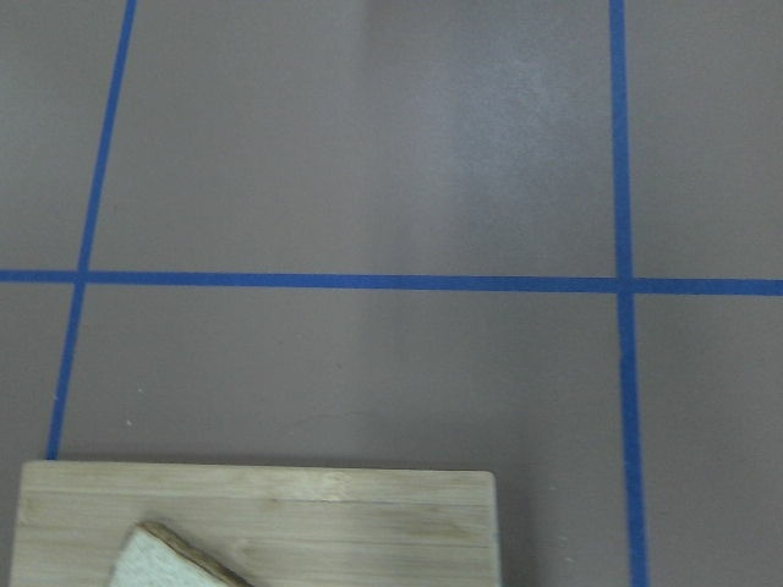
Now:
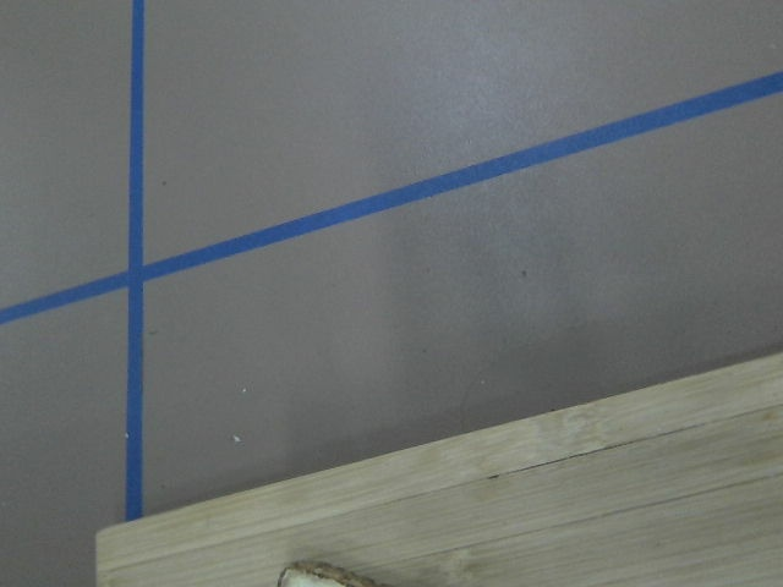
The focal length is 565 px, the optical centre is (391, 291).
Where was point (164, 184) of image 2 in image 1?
[115, 210]
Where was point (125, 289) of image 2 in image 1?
[71, 285]
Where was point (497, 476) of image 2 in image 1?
[275, 500]
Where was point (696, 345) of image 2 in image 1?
[425, 448]
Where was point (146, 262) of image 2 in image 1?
[90, 268]
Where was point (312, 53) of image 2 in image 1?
[247, 136]
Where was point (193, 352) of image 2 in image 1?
[112, 352]
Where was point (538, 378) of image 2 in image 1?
[327, 440]
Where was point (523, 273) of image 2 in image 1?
[339, 366]
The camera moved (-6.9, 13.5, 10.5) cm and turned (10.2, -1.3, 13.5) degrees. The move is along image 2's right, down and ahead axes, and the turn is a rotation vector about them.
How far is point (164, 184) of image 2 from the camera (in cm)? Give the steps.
Same point in image 1: (115, 210)
Lens distortion: small
Corrected for the turn = (115, 210) rotated by (-10.2, 1.3, -13.5) degrees = (131, 375)
Disparity in y = 375 - 184 = 191 px
Pixels from centre = 375 - 291 = 84 px
Depth = (focal length * move down - pixels from centre * move ahead) / disparity = (565 * 13.5 - 84 * 10.5) / 191 = (7627.5 - 882) / 191 = 6745.5 / 191 = 35.3 cm
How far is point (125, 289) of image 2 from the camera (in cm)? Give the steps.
Same point in image 1: (71, 285)
Lens distortion: small
Corrected for the turn = (71, 285) rotated by (-10.2, 1.3, -13.5) degrees = (99, 460)
Disparity in y = 460 - 289 = 171 px
Pixels from centre = 460 - 291 = 169 px
Depth = (focal length * move down - pixels from centre * move ahead) / disparity = (565 * 13.5 - 169 * 10.5) / 171 = (7627.5 - 1774.5) / 171 = 5853 / 171 = 34.2 cm
